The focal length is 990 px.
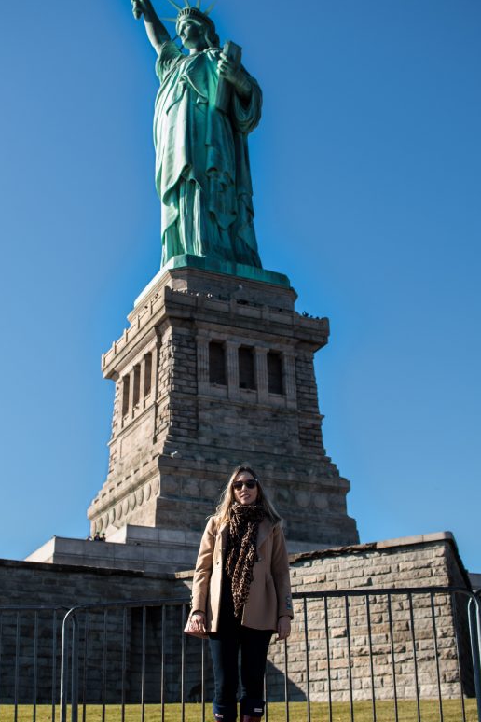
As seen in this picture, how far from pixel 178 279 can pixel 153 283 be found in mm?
1606

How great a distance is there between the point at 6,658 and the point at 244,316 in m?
17.1

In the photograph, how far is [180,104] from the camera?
38074mm

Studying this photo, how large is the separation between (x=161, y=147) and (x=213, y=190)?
3.30 m

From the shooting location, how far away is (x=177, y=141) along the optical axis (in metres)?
37.4

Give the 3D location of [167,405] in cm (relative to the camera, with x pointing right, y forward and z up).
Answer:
(-234, 3149, -142)

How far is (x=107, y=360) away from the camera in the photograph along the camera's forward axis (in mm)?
37367

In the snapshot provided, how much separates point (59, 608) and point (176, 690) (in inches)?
446

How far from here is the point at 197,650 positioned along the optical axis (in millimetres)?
19524

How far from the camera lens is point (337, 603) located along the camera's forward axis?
17.3m

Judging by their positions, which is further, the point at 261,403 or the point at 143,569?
the point at 261,403

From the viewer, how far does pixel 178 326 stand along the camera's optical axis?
3292 centimetres

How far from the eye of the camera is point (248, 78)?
38.5 metres

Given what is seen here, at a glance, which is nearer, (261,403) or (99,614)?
(99,614)

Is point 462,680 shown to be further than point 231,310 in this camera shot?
No

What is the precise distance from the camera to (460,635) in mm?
15948

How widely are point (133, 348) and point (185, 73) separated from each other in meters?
11.3

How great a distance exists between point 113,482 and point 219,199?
1132cm

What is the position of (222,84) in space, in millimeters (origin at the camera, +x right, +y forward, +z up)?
(-698, 37825, 10581)

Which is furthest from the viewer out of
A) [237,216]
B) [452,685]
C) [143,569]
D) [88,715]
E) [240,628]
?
[237,216]

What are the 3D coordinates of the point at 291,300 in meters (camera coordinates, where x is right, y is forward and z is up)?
(1.86, 36.18, 2.20)

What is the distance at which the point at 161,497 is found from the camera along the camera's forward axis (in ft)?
95.7

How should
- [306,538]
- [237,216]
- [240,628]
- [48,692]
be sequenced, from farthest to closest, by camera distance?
[237,216], [306,538], [48,692], [240,628]
